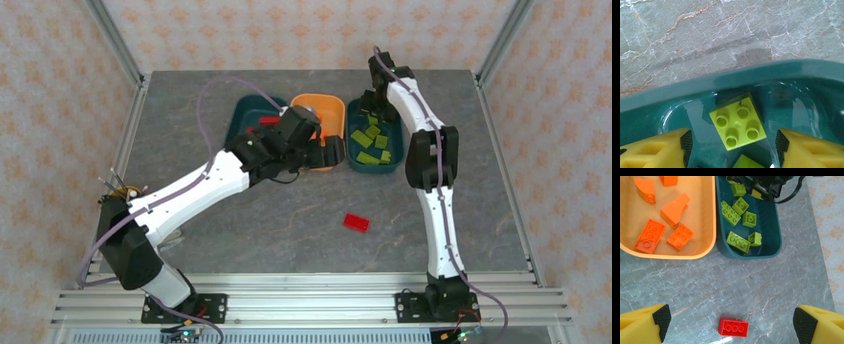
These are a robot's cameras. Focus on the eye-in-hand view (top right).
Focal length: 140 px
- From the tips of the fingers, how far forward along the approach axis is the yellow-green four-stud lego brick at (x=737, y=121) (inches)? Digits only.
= 0.3
